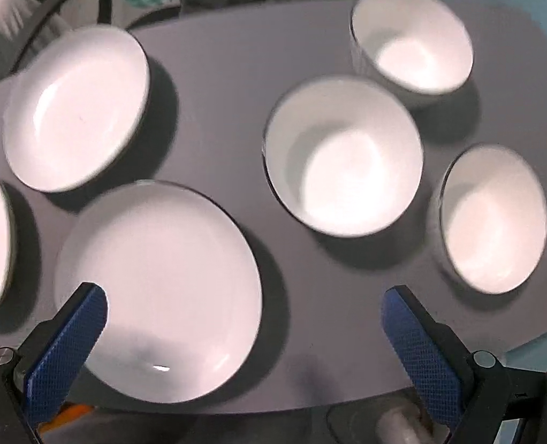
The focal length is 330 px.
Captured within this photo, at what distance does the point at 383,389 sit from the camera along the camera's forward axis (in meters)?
0.237

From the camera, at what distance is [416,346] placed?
8.8cm

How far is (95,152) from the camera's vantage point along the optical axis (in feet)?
0.827

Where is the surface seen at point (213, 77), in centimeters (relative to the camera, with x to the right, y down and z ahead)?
(-5.2, -12.9, 27.2)

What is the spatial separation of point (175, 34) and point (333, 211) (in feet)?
0.748

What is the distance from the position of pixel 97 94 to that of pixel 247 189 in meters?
0.169

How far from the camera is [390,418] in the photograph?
0.802 metres

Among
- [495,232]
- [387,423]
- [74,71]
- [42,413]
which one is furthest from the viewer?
[387,423]

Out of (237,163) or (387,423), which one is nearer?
(237,163)

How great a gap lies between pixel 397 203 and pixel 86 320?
193 millimetres

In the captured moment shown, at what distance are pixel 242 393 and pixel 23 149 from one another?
0.299m

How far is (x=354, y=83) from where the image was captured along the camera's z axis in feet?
0.685

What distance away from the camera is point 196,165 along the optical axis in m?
0.263

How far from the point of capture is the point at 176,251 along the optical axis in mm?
243

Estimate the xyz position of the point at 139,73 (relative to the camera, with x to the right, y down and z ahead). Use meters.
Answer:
(-0.110, -0.124, 0.239)

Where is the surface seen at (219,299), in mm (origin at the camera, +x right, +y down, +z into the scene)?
(-40, 58, 239)

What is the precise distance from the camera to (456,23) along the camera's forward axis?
213 millimetres

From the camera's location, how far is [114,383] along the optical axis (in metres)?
0.213

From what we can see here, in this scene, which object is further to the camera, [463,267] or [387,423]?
[387,423]

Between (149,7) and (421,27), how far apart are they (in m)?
1.189

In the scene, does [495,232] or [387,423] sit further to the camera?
[387,423]

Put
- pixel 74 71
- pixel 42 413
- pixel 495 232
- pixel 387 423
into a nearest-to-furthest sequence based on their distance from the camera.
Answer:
1. pixel 42 413
2. pixel 495 232
3. pixel 74 71
4. pixel 387 423
